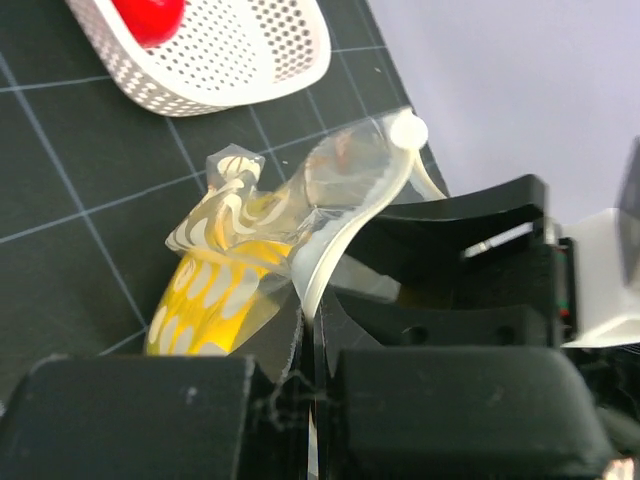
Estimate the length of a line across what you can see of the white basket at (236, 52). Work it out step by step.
Real size ≈ 22.0 cm
Edges: (101, 58), (329, 58)
Apparent size = 329 − 101 = 228 px
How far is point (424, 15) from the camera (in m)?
0.67
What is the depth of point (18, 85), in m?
0.30
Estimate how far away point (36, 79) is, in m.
0.31
